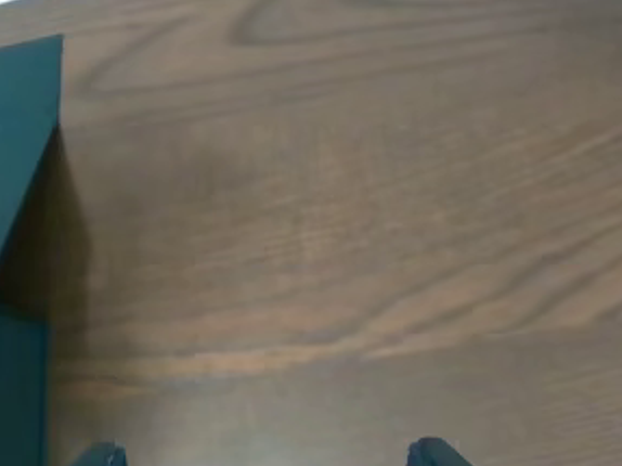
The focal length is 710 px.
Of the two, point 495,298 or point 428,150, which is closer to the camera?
point 495,298

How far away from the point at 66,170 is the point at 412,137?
0.864 ft

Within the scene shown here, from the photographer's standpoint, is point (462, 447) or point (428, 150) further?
point (428, 150)

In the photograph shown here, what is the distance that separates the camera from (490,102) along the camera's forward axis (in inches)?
19.01

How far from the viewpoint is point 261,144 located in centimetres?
50.7

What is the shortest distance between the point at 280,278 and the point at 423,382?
4.50 inches

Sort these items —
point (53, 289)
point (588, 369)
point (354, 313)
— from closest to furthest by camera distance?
point (588, 369)
point (354, 313)
point (53, 289)

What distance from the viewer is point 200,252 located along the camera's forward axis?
1.611ft

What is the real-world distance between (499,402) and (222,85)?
295 mm

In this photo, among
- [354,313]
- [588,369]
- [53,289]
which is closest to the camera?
[588,369]

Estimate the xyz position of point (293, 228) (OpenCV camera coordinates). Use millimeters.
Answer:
(-13, -3, 483)

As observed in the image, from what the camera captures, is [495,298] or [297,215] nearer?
[495,298]

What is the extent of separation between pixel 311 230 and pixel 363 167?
56 millimetres

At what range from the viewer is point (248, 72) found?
0.527 meters

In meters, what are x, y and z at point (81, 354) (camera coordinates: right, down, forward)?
(-0.163, 0.086, 0.486)

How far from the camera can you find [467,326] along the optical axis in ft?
1.452

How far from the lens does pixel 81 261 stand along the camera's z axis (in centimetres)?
50.7

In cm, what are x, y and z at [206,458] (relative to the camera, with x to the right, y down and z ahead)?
(-6.8, 14.5, 44.9)

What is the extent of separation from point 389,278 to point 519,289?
80 mm

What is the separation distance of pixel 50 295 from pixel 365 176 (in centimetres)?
24.3

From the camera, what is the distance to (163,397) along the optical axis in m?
0.466

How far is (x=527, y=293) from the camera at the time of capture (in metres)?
0.442

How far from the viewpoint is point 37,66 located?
0.566m
